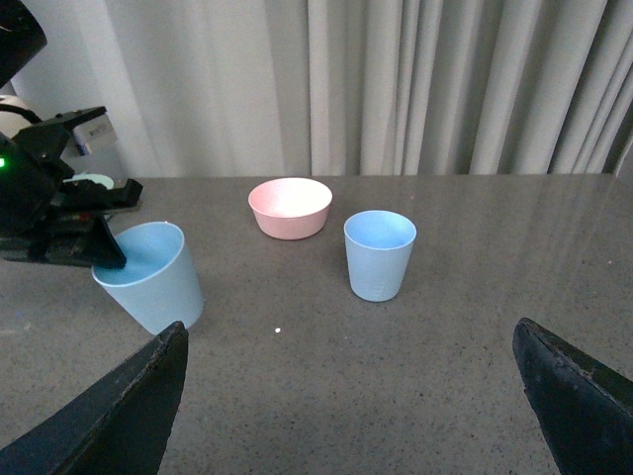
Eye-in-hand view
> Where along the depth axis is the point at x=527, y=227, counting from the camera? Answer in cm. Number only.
57.7
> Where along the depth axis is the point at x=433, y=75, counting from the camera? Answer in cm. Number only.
64.6
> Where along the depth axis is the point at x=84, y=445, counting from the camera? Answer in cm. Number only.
6.1
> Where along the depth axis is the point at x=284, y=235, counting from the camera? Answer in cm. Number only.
54.3
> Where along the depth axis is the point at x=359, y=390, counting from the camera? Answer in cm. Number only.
35.0
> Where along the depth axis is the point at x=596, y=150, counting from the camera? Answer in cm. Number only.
69.8
